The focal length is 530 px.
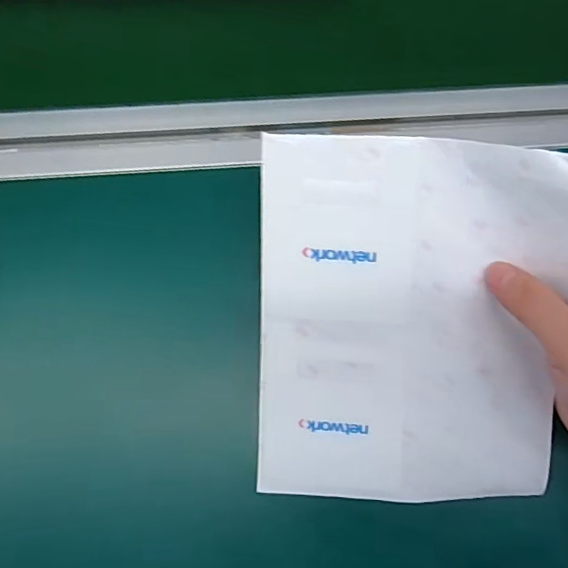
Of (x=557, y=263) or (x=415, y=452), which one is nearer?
(x=557, y=263)

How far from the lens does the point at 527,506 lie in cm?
27.6

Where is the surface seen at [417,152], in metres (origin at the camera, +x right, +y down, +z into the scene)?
(0.064, -0.061, 0.244)

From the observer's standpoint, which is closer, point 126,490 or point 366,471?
point 366,471

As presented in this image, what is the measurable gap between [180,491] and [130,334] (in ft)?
0.331

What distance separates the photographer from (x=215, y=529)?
32.1 centimetres

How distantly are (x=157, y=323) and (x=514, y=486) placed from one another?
0.768 ft

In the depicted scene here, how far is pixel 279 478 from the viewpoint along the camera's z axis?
289mm

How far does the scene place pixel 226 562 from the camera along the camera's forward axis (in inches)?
12.39

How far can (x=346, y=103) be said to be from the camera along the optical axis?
34.6 centimetres

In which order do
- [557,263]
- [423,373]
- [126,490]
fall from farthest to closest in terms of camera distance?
[126,490], [423,373], [557,263]

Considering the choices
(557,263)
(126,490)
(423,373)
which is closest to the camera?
(557,263)

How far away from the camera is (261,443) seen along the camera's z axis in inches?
11.47

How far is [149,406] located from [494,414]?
0.207m

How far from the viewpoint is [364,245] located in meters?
0.260

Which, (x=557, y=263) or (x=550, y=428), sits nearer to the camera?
(x=557, y=263)

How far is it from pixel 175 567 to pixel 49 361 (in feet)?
0.468

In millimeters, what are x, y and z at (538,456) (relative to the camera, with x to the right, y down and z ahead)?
(142, 96, 273)

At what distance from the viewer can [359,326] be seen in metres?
0.268

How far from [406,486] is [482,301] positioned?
107 millimetres

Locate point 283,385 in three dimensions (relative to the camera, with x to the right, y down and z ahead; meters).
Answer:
(0.002, 0.055, 0.283)

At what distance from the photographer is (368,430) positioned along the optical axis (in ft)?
0.903

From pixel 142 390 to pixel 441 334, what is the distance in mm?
189
